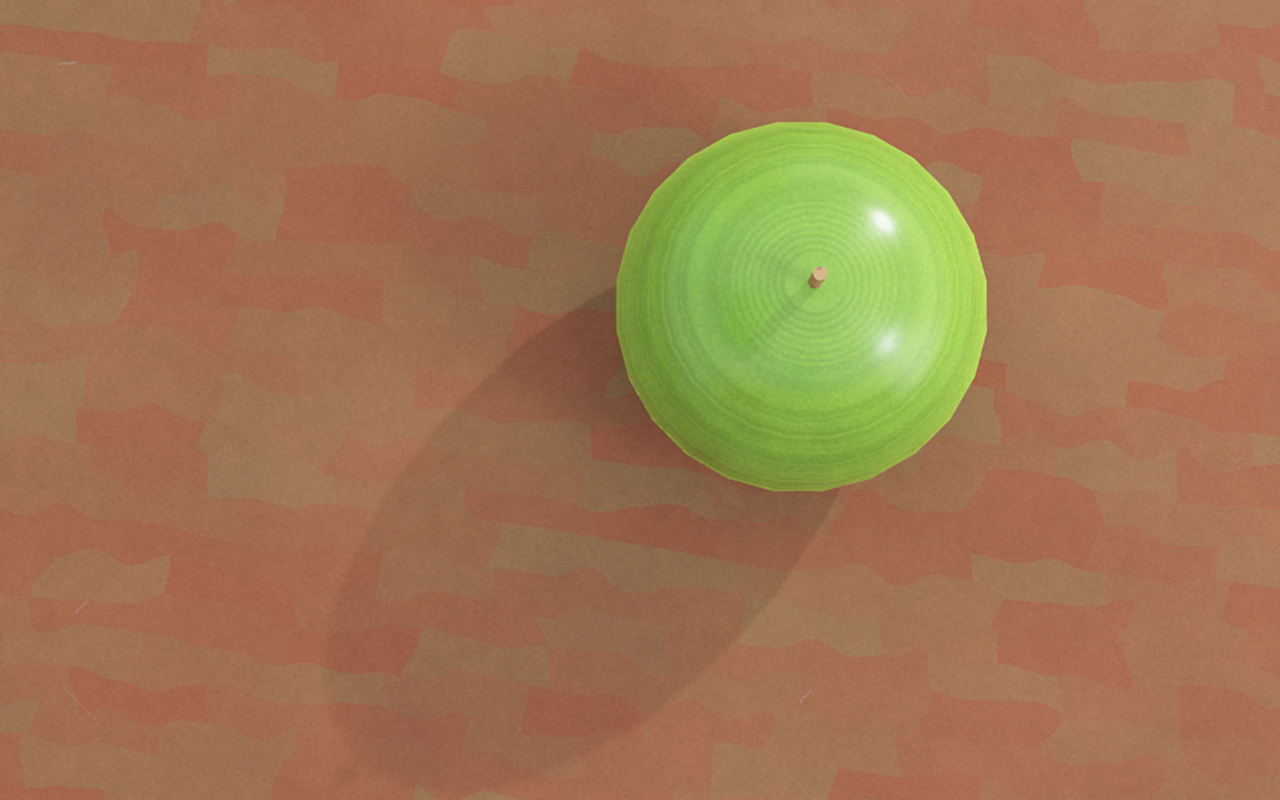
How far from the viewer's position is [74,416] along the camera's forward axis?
1.323 feet

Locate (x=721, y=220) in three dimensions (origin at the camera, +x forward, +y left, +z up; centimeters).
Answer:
(34.4, -1.5, 3.3)

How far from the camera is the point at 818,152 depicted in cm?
34.8

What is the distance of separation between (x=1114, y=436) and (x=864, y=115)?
0.088 meters

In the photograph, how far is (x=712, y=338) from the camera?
1.121 ft

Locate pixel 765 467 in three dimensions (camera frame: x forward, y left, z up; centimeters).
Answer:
(35.4, -2.4, -1.3)

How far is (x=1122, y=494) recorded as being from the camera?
15.80 inches

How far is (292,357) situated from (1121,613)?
0.186 m

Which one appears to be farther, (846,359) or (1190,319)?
(1190,319)

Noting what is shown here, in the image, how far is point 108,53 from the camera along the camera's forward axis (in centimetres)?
41.0

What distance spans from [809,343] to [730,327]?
1.5cm

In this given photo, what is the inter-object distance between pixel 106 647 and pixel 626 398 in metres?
0.123

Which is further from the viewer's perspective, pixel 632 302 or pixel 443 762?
pixel 443 762

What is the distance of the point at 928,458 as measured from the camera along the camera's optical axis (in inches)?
15.83

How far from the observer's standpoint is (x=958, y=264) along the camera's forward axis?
13.74 inches

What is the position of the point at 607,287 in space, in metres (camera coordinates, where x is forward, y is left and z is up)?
(0.406, 0.007, 0.024)

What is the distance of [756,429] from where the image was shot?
1.135 feet

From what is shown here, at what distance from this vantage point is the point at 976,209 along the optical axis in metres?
0.407

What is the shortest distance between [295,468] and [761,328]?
0.118m

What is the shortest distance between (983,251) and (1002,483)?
0.050 meters

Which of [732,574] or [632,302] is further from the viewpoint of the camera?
[732,574]
